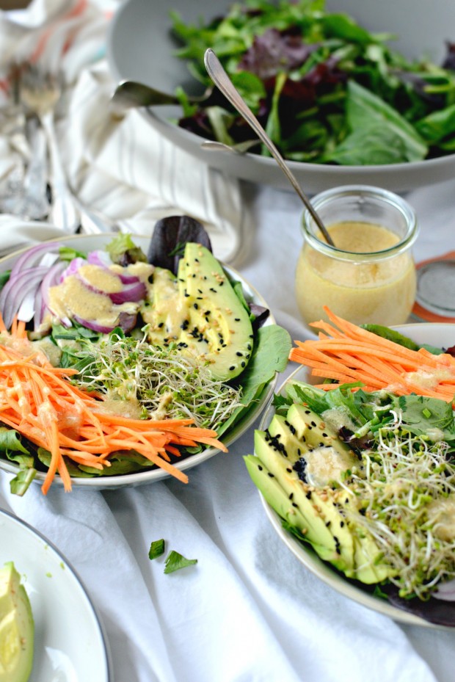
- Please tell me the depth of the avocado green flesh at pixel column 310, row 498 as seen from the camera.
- 46.9 cm.
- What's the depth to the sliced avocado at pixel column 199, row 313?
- 56.3 cm.
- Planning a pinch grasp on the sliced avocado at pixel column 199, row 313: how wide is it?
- 5.2 cm.
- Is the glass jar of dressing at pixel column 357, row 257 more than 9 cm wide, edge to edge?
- Nope.
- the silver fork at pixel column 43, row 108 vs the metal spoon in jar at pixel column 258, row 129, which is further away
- The silver fork.
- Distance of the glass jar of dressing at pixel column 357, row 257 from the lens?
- 57.1 cm.
